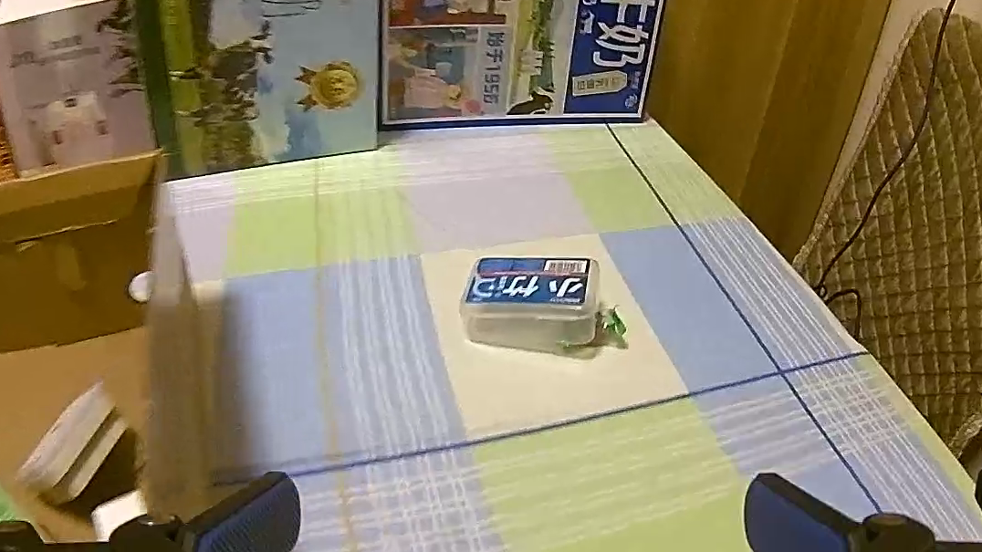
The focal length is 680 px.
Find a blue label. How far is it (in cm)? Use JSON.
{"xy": [503, 280], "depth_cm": 43.8}
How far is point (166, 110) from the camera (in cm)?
50.1
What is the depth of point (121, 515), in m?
0.271
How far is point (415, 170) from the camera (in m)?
0.593
